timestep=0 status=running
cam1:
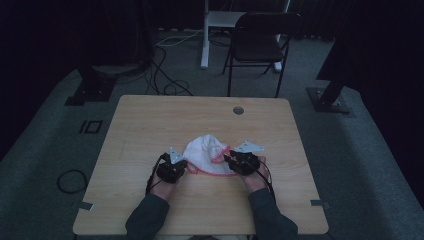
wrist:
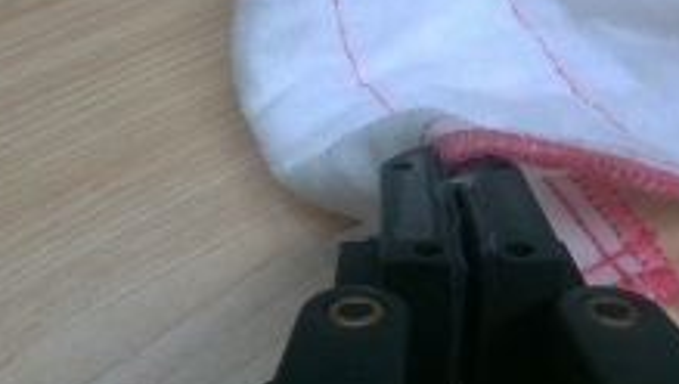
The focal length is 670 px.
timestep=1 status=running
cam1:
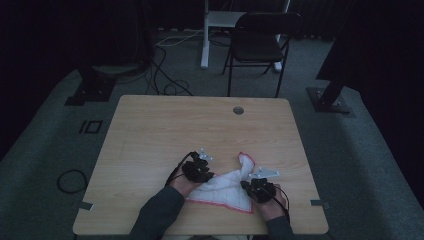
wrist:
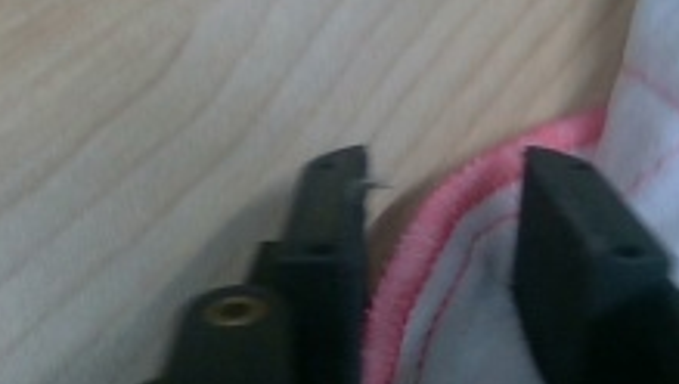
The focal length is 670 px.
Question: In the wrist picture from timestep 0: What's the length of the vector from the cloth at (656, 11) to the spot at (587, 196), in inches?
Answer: 2.3

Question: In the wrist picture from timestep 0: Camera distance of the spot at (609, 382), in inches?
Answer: 2.3

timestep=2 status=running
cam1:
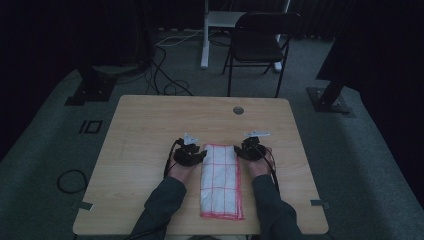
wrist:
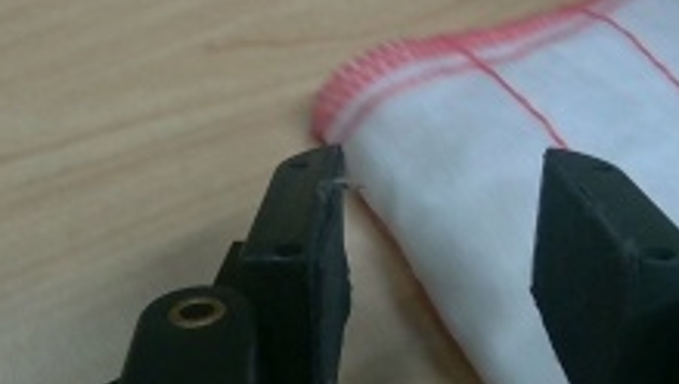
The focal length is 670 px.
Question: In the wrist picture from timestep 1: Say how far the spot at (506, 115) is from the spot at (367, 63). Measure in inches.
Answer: 1.1

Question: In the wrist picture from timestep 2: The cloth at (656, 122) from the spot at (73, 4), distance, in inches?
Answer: 5.7

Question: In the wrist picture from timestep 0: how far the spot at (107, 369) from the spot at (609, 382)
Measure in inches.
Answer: 4.0

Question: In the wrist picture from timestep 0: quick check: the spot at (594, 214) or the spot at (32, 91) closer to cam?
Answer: spot at (594, 214)

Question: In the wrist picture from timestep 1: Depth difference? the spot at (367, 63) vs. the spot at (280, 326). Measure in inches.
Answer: 2.1

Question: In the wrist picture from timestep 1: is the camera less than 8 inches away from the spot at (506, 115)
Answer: Yes.

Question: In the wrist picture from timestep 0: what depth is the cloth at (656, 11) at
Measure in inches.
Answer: 5.9

